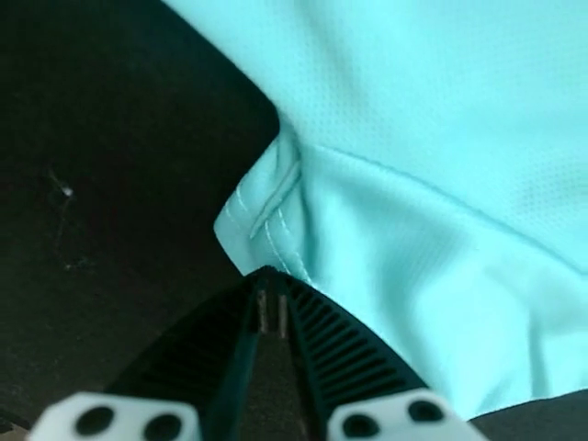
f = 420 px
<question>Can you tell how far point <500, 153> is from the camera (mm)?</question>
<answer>Close to 116 millimeters.</answer>
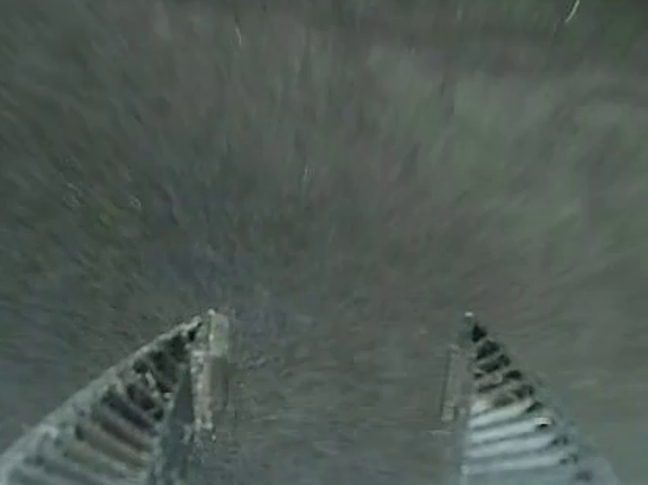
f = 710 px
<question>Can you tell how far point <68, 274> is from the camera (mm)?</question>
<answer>Close to 174 millimeters.</answer>
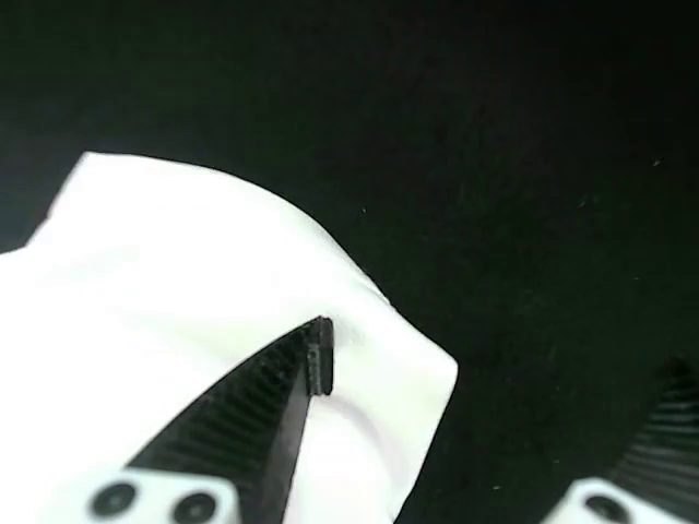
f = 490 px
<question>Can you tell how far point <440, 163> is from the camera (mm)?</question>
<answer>Close to 153 millimeters.</answer>
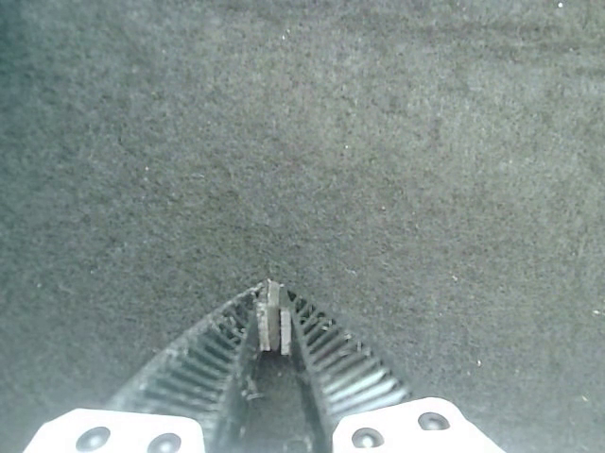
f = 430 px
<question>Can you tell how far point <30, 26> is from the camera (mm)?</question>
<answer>Close to 128 millimeters.</answer>
